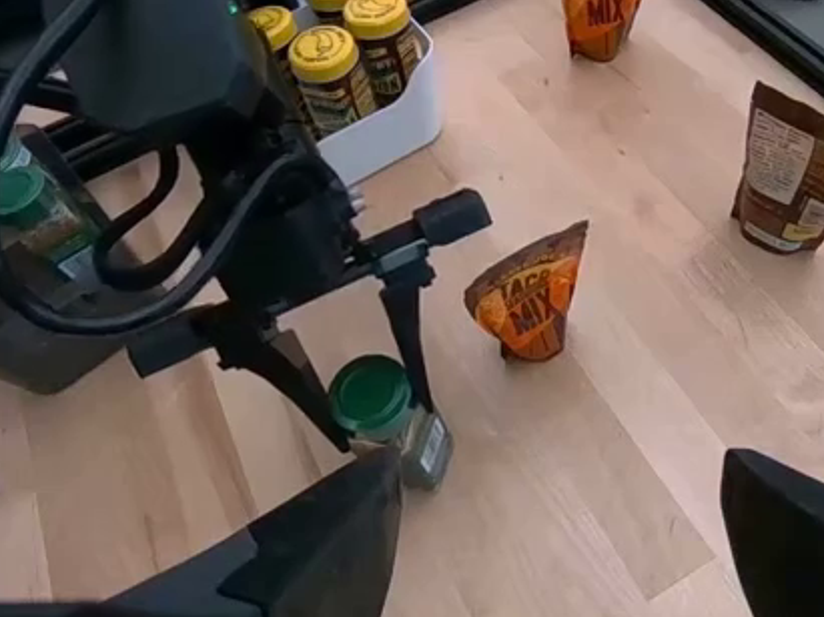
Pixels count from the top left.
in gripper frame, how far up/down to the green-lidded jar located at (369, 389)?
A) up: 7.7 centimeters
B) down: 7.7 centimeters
B
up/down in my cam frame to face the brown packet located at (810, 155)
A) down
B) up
B
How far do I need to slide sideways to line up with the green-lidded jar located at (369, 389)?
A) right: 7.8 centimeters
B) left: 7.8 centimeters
B
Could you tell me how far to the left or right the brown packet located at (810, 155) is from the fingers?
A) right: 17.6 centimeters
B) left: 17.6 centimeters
A
